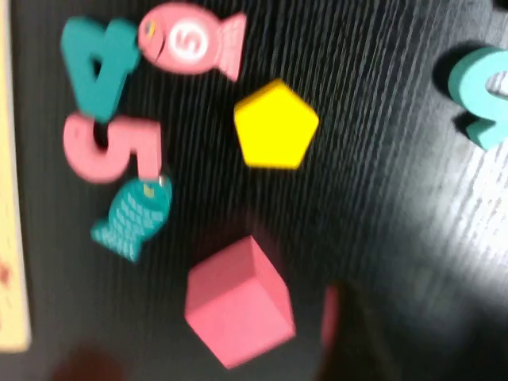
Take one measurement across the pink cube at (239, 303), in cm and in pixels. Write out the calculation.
Real span: about 4.8 cm
Edges: (193, 329), (283, 279)
Span in the image = sqrt((283 - 193)^2 + (329 - 279)^2) = 103 px
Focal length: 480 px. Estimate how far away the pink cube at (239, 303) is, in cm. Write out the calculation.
Distance = focal length * real span / span in the image = 480 * 4.8 / 103 = 22.4 cm
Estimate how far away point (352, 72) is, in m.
0.20
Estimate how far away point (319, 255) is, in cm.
23.0
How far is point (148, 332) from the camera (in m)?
0.26
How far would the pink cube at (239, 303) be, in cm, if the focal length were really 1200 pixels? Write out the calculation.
Distance = focal length * real span / span in the image = 1200 * 4.8 / 103 = 55.9 cm
